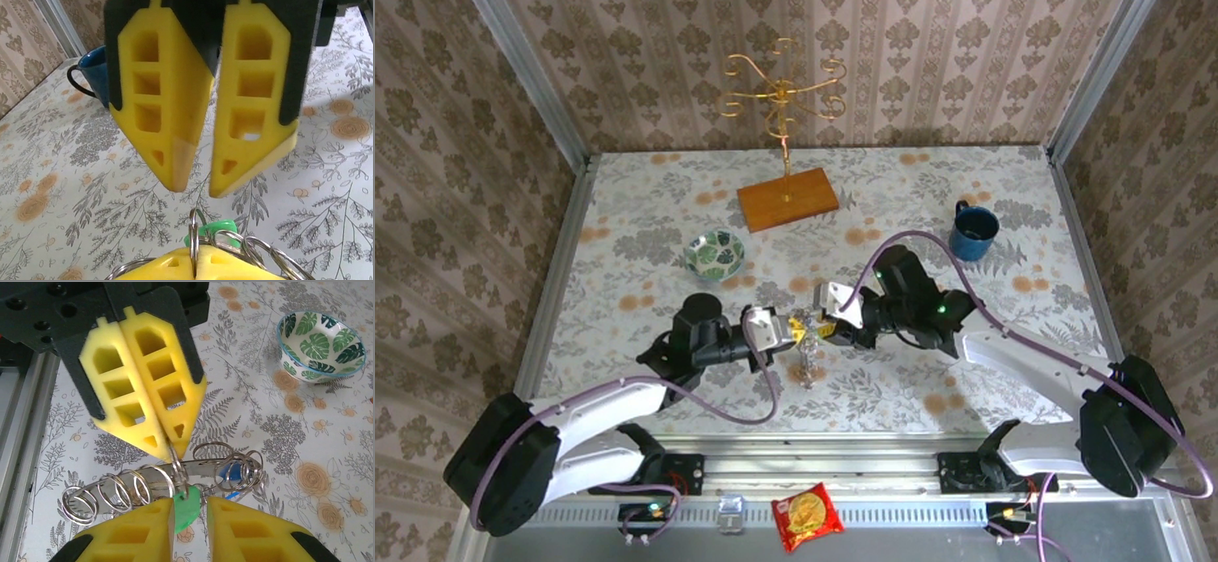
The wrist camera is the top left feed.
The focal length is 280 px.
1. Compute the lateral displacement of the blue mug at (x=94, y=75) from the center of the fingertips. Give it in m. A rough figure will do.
0.15 meters left.
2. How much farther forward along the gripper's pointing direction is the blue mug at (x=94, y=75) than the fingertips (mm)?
Approx. 380 millimeters.
